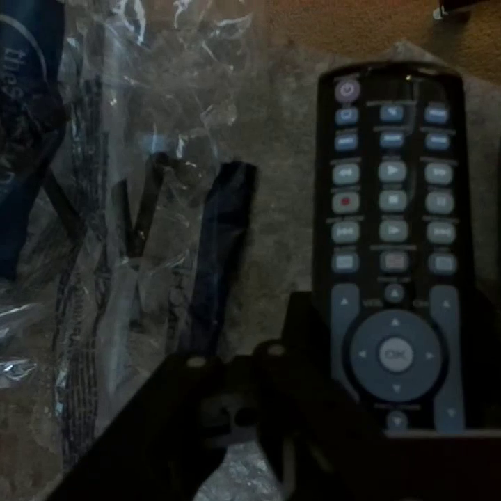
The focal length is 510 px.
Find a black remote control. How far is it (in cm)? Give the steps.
Position in the image: (392, 216)
Endpoints: (314, 245), (472, 248)
Apparent size = √((472 - 314)² + (248 - 245)²) = 158 px
Real size ≈ 4.4 cm
Depth = focal length × real size / apparent size = 510 × 4.4 / 158 = 14.2 cm
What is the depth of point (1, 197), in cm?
19.4
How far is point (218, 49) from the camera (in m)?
0.197
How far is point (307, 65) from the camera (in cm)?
20.9
